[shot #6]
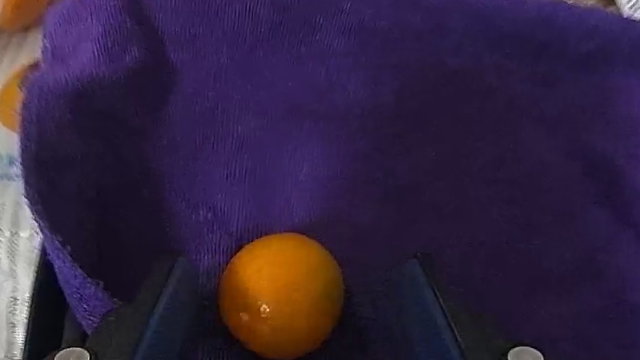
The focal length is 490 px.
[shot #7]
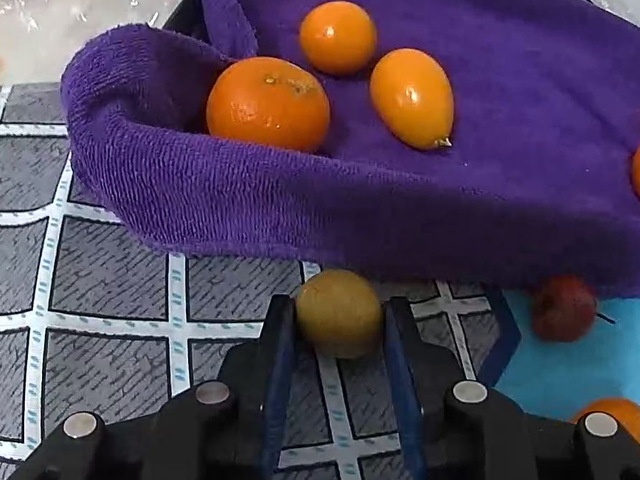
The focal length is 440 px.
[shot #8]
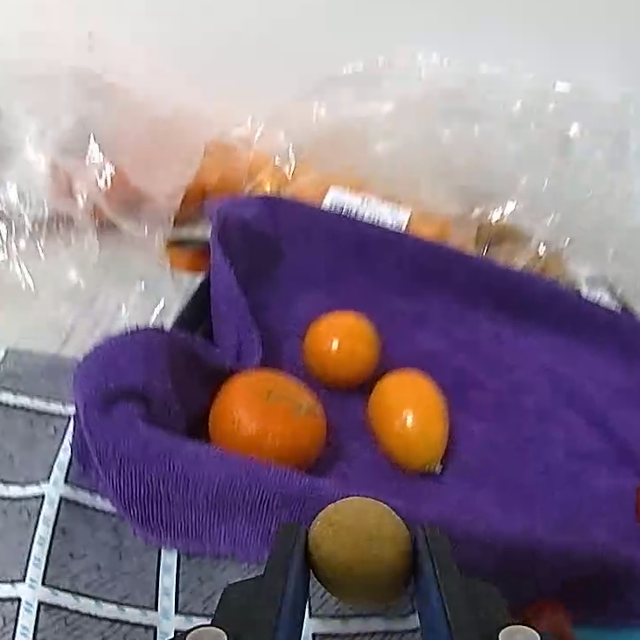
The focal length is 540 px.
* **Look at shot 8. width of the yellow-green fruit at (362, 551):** 2 cm
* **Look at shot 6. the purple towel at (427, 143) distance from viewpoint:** 18 cm
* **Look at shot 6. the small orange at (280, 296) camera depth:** 12 cm
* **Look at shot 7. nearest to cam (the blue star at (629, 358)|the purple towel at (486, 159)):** the blue star
